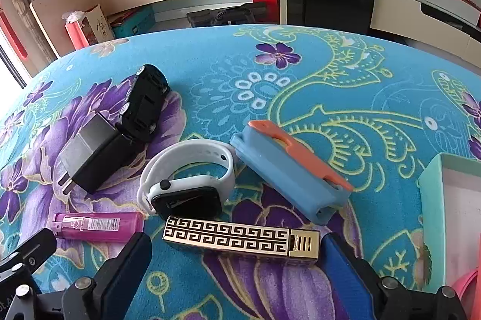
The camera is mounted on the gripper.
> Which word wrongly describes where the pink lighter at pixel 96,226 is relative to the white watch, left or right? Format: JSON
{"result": "right"}
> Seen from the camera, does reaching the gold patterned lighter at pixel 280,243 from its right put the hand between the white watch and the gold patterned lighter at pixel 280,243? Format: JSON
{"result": "no"}
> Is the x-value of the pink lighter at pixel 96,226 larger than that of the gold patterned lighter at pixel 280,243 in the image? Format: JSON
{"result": "no"}
